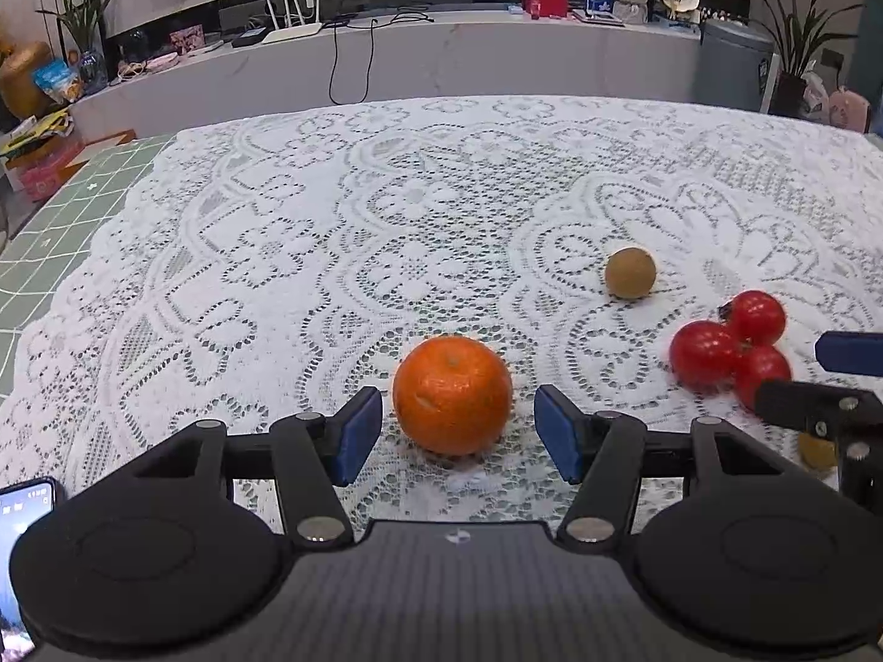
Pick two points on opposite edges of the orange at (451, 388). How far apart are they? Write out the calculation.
Physical size ≈ 4.5 cm
Endpoints: (451, 335), (451, 458)
Apparent size = 458 - 335 = 123 px
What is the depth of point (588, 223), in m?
0.276
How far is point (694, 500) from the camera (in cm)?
6.1
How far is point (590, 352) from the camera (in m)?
0.205
